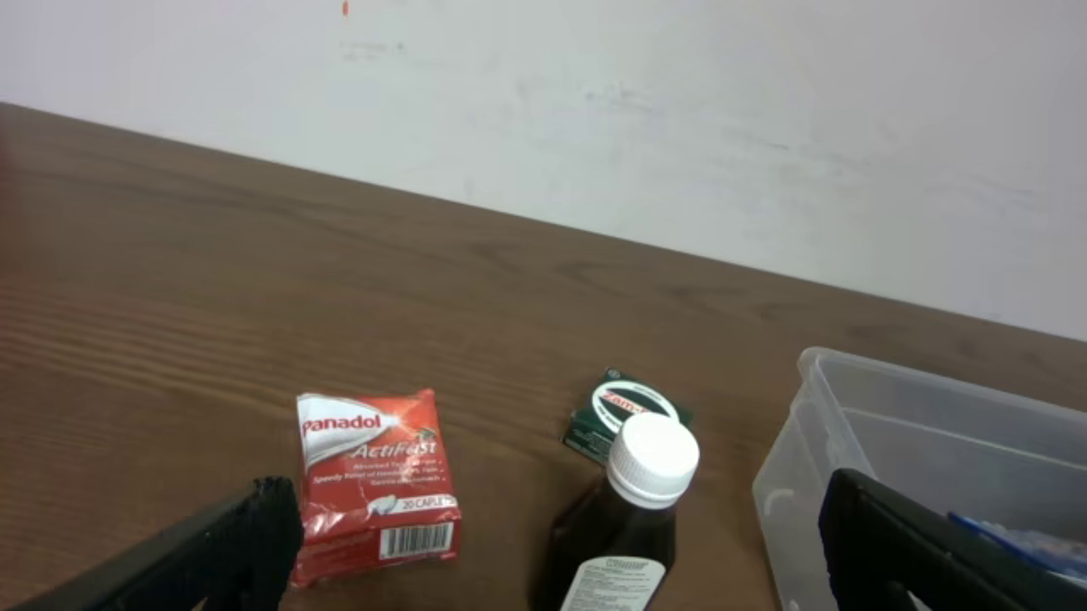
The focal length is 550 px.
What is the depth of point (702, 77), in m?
0.533
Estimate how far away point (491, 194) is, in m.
0.599
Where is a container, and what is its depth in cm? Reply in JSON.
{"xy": [975, 448], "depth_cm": 32.2}
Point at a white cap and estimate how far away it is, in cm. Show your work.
Location: (654, 448)
Opposite edges: (632, 501), (673, 419)
Size in the image = sqrt((673 - 632)**2 + (501 - 419)**2) = 92 px
True size ~ 3.3 cm
Distance from the camera = focal length * true size / size in the image = 550 * 3.3 / 92 = 19.7 cm
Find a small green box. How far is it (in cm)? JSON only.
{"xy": [624, 397], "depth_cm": 34.9}
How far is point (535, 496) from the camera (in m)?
0.304
